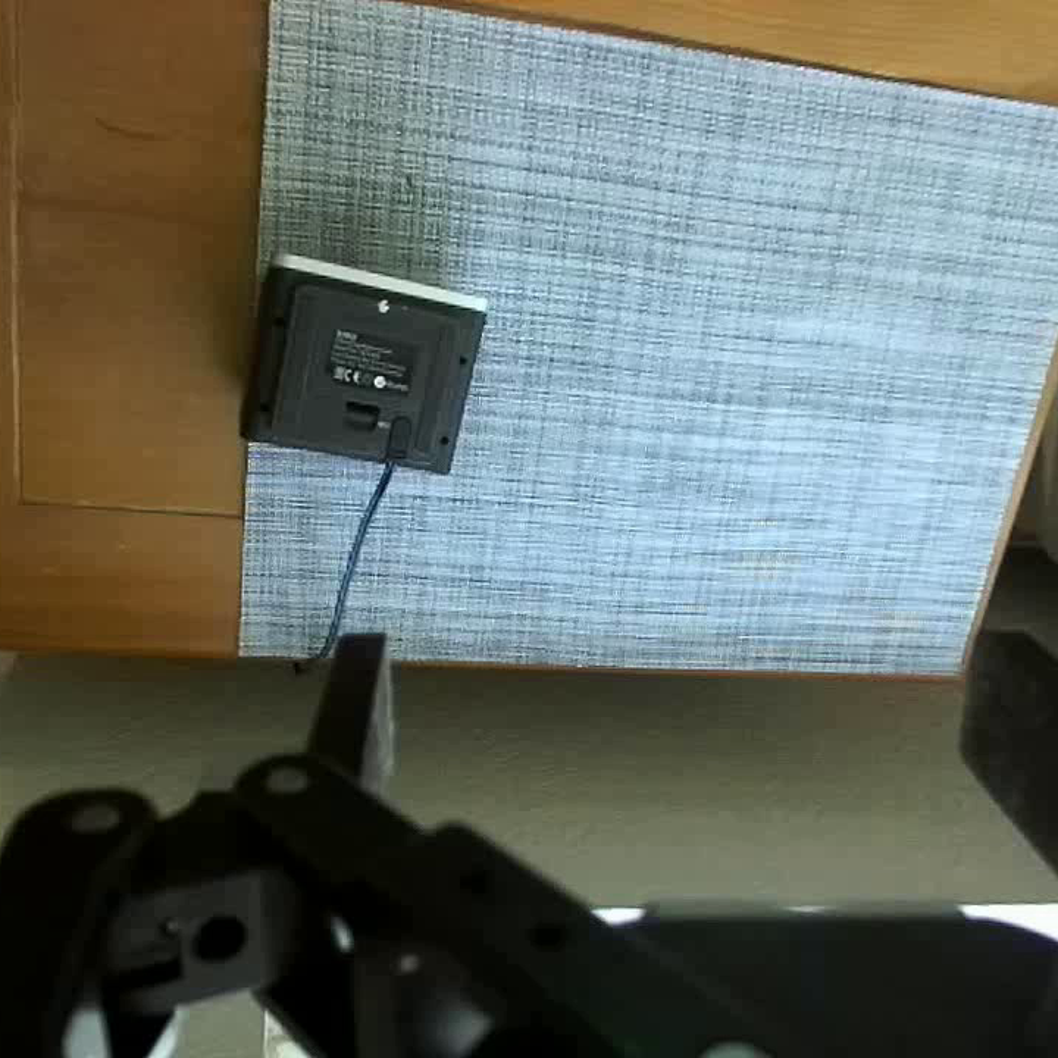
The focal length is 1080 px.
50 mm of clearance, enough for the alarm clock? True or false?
False
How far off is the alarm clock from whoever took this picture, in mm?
482 mm
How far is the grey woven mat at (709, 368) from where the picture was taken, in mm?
578 mm
